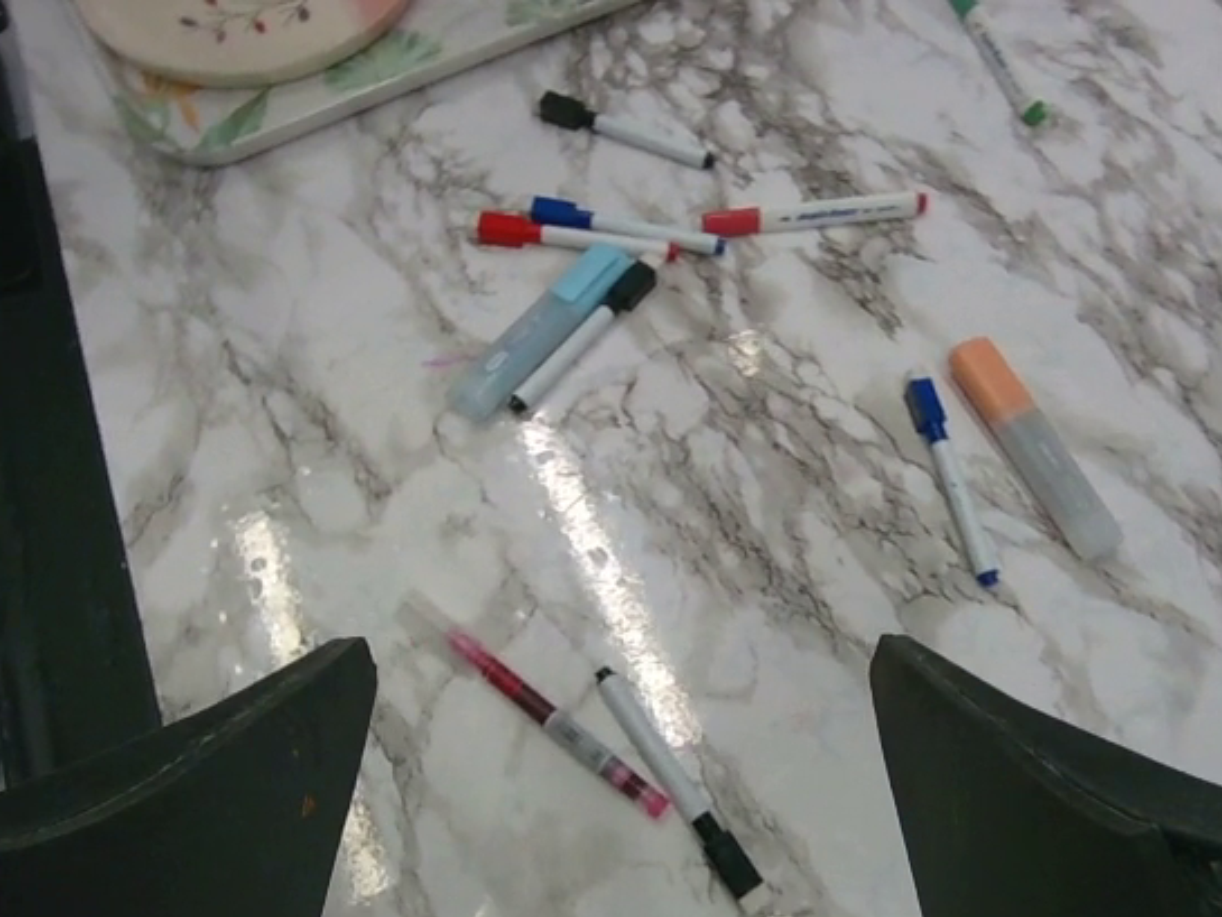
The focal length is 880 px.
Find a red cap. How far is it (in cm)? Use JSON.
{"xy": [505, 229], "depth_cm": 45.5}
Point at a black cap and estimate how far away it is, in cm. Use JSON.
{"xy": [561, 110], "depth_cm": 49.2}
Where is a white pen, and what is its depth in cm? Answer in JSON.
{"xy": [929, 420], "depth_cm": 41.3}
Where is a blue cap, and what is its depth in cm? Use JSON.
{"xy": [545, 211], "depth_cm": 46.0}
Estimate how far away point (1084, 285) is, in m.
0.462
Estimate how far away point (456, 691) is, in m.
0.369
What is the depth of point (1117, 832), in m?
0.071
